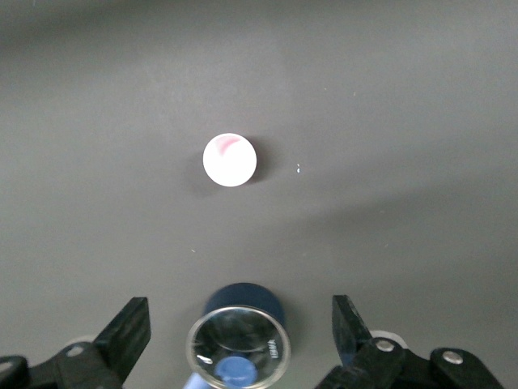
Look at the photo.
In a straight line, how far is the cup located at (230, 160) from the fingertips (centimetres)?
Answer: 33.5
